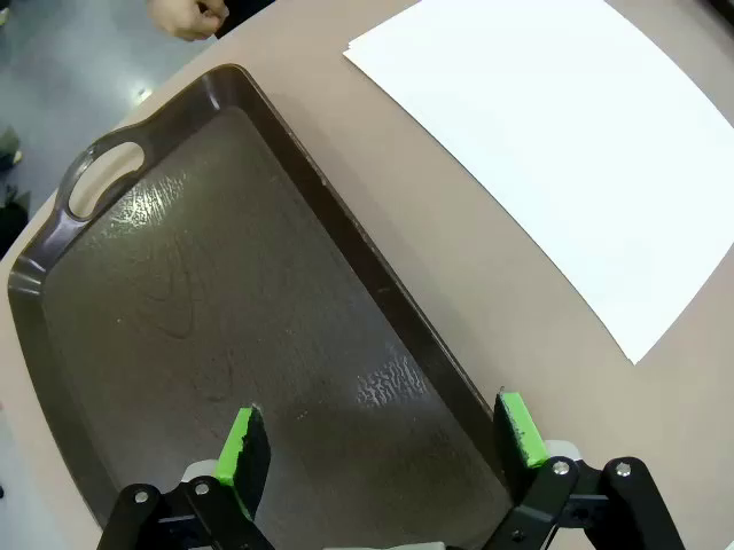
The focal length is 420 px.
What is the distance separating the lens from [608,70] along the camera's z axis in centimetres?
24.9

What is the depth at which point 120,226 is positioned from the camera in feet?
0.931

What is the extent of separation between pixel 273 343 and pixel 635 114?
0.302m

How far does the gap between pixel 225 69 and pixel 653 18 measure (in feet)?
1.201

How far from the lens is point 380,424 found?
23.3 centimetres

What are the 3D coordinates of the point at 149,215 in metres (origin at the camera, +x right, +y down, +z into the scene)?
(-0.162, -0.048, 0.280)

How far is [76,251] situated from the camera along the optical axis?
289 millimetres

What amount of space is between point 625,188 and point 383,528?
27.0 cm

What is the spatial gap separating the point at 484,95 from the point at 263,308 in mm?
207

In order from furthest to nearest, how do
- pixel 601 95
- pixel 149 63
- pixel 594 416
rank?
pixel 149 63 > pixel 601 95 > pixel 594 416

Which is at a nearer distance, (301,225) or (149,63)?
(301,225)

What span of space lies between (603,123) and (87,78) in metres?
2.183

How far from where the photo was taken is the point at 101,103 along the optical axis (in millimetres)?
1474

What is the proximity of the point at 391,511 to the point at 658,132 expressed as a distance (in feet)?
1.047

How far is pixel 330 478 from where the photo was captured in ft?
0.763

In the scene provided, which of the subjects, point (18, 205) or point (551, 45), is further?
point (18, 205)

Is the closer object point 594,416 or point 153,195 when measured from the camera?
point 594,416

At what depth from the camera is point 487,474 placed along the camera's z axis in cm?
21.9

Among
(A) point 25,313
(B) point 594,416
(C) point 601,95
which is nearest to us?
(B) point 594,416

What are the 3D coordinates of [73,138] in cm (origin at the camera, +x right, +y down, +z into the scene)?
(-132.4, -64.5, 147.4)

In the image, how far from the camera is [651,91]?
24.1cm

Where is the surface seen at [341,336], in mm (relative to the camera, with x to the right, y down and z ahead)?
(-14, 33, 244)

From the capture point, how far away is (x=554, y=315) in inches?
9.13
